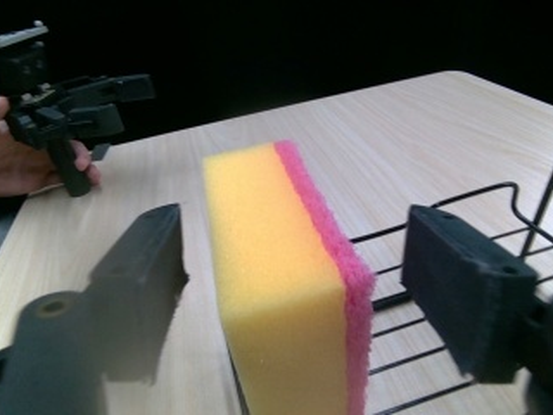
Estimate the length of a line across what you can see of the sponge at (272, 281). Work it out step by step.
Real size ~ 3.1 cm
Opposite edges: (217, 287), (370, 272)
Apparent size = sqrt((370 - 217)**2 + (287 - 272)**2) = 154 px
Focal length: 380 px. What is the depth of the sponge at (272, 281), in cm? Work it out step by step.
Depth = focal length * real size / apparent size = 380 * 3.1 / 154 = 7.6 cm
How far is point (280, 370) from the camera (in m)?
0.078
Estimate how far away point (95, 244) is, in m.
0.330
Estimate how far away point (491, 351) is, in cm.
7.4
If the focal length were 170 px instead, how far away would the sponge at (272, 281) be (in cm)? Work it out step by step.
Depth = focal length * real size / apparent size = 170 * 3.1 / 154 = 3.4 cm
